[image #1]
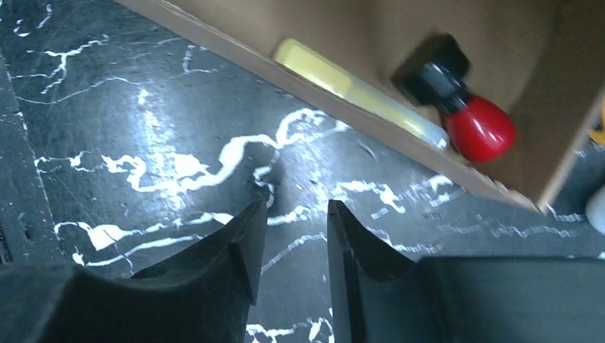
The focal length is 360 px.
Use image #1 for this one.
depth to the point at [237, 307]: 8.8 cm
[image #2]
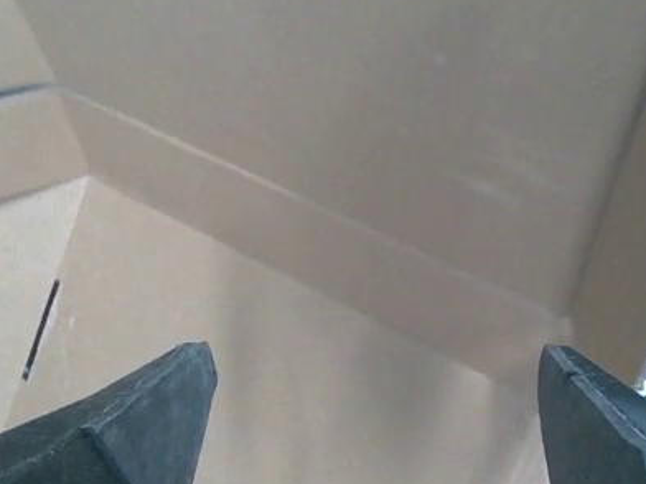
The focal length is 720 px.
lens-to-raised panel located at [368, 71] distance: 21.2 cm
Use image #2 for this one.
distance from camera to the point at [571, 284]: 23.3 cm
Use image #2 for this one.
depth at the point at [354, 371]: 33.2 cm
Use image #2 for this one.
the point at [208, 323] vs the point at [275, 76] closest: the point at [275, 76]
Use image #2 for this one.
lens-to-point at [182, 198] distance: 35.4 cm
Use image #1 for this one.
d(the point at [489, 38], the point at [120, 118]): 23.7 cm
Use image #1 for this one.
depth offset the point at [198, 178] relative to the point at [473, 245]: -3.6 cm
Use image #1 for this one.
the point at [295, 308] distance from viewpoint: 23.8 cm
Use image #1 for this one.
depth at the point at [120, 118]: 20.5 cm
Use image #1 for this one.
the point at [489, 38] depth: 23.2 cm
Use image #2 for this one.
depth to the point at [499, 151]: 20.0 cm
